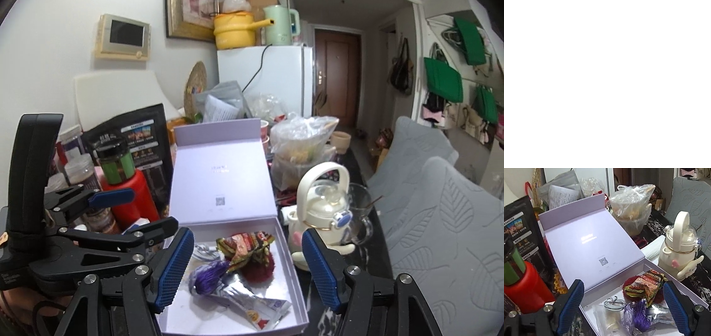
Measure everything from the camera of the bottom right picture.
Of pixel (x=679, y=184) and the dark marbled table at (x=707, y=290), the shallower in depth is the dark marbled table at (x=707, y=290).
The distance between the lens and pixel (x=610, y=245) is 36.6 centimeters.
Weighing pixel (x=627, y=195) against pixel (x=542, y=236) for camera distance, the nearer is pixel (x=542, y=236).
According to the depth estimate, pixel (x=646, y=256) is 41.0 centimeters from the camera.
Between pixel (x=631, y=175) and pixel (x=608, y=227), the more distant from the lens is pixel (x=631, y=175).
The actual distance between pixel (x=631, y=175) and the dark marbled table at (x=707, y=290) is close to 387.2 centimeters.
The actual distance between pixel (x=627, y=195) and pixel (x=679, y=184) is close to 62.6 centimeters.
